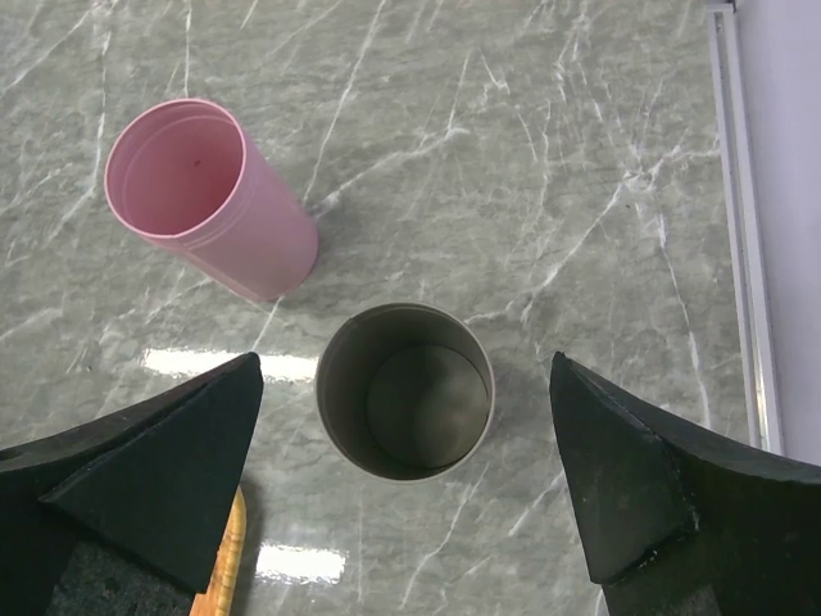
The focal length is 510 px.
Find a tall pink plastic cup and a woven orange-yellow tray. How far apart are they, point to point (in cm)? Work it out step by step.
Tall pink plastic cup: pixel (193, 185), depth ≈ 43.1 cm
Woven orange-yellow tray: pixel (223, 583), depth ≈ 39.2 cm
Difference across the image ≈ 32.3 cm
Depth difference = 43.1 - 39.2 = 3.9 cm
Total distance = √(difference across the image² + depth difference²) = √(32.3² + 3.9²) = 32.5 cm
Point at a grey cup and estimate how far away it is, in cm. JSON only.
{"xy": [406, 390], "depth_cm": 43.2}
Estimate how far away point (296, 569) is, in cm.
41.3
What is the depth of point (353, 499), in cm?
42.2
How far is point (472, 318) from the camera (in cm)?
45.2
